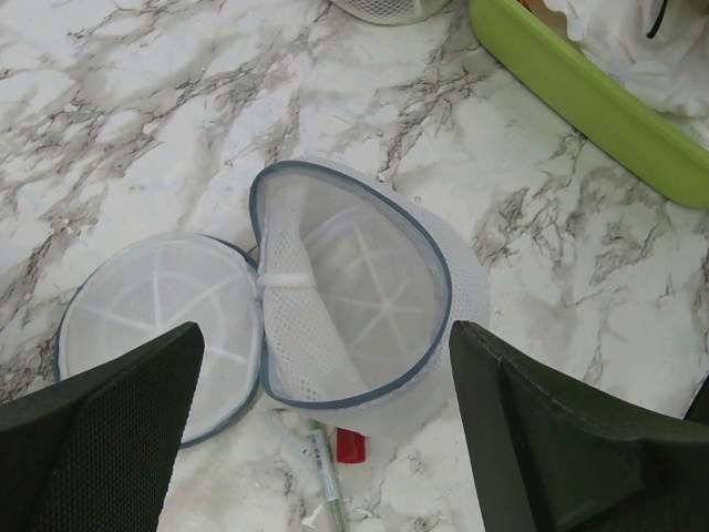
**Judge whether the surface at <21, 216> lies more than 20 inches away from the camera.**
Nope.

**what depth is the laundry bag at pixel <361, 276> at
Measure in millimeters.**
382 millimeters.

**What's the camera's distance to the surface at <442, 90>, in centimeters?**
45.7 centimeters.

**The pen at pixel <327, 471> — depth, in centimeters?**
33.2 centimeters.

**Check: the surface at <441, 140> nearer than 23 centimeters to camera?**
Nope.

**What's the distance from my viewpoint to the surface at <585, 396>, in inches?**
3.4 inches.

